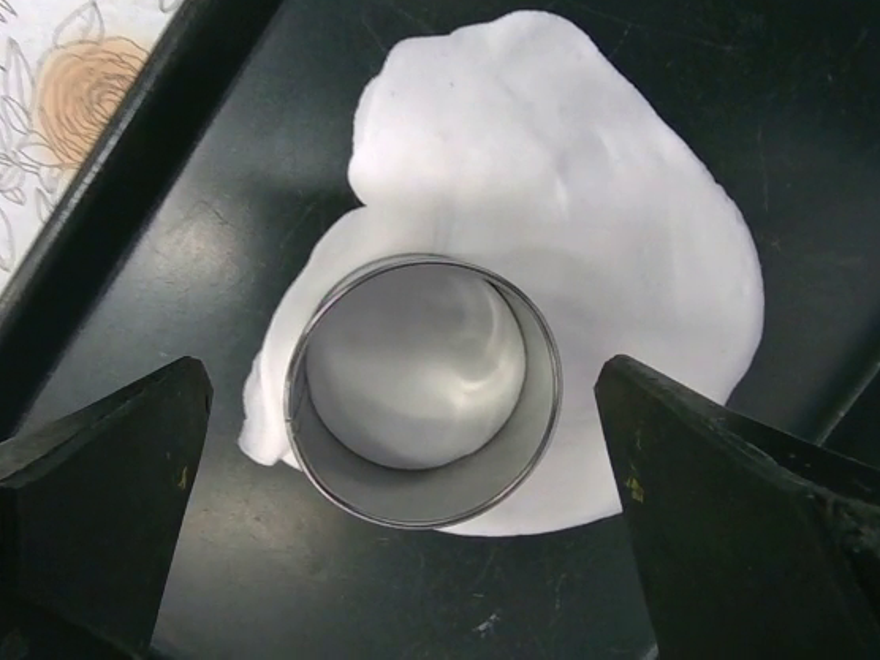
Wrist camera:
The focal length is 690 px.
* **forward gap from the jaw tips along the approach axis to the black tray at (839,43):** 4.0 inches
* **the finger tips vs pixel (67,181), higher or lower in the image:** lower
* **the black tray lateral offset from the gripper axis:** 5.0 inches to the right
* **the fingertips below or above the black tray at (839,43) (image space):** below
